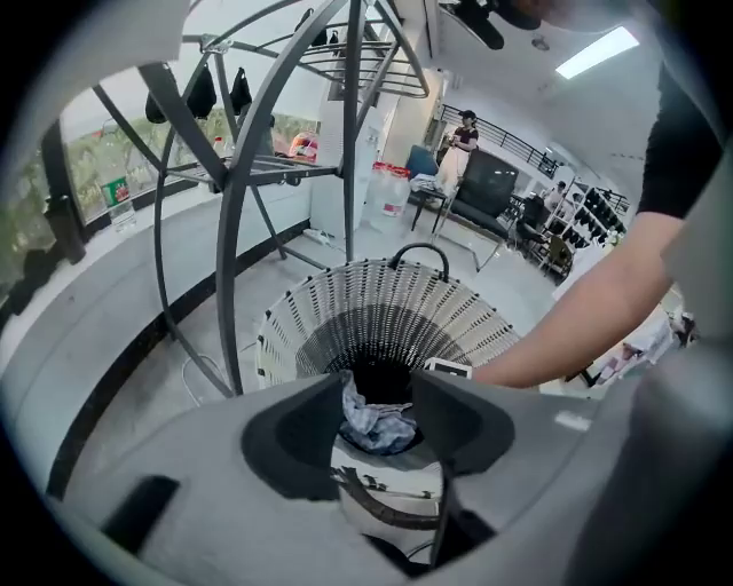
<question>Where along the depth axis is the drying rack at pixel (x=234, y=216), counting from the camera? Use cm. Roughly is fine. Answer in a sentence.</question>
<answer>I'd estimate 16 cm.</answer>
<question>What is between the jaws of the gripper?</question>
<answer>A crumpled light blue piece of fabric is between the jaws.</answer>
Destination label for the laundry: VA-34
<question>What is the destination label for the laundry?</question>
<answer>VA-34</answer>
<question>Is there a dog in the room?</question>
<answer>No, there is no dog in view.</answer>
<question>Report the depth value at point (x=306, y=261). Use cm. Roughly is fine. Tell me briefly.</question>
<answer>Close to 78 cm.</answer>
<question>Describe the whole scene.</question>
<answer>A wide-angle view shows a bright indoor room with a woven basket near the middle and a dark metal frame to its left, beside the windows. A bare arm reaches in from the right. Chairs, a standing person and other items are in the background.</answer>
